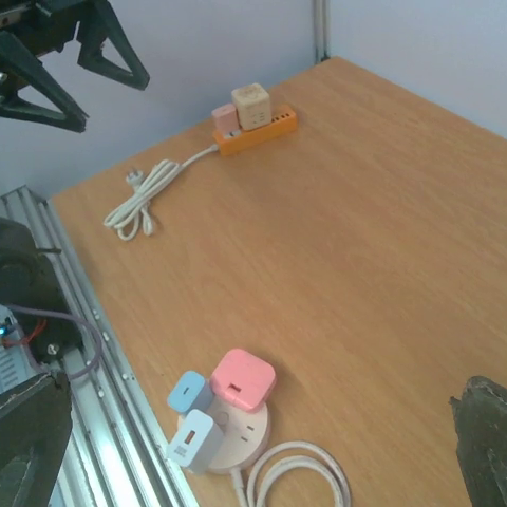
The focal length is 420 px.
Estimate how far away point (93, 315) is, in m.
0.601
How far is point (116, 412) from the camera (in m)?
0.504
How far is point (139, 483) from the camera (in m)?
0.450
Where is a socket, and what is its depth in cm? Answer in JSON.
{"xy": [255, 431], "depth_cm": 43.5}
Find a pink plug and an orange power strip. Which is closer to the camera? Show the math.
Pink plug: pixel (243, 378), depth: about 45.6 cm
Orange power strip: pixel (255, 127), depth: about 76.3 cm
Compare the depths: 45.6 < 76.3
Answer: pink plug
